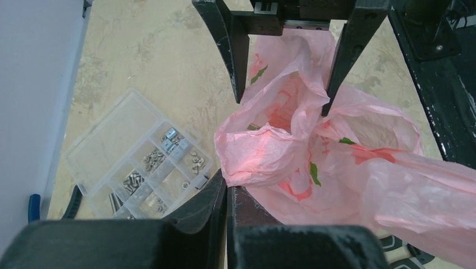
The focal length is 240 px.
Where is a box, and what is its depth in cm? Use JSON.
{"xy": [137, 162], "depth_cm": 45.1}
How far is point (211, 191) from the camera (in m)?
0.104
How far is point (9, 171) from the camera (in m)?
0.438
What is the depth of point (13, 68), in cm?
47.0
